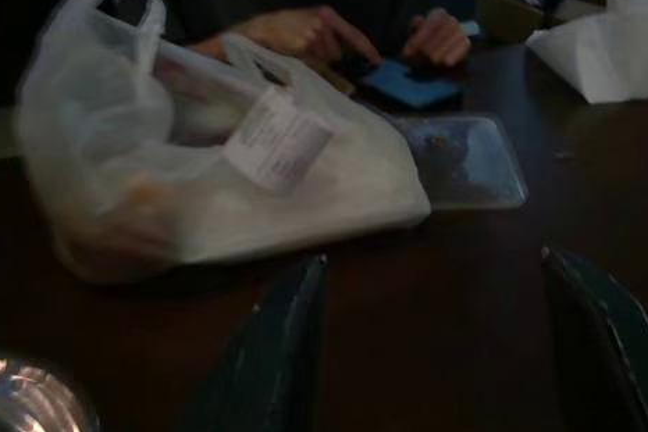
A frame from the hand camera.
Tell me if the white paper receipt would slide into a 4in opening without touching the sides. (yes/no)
yes

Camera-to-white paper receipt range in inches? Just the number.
14.0

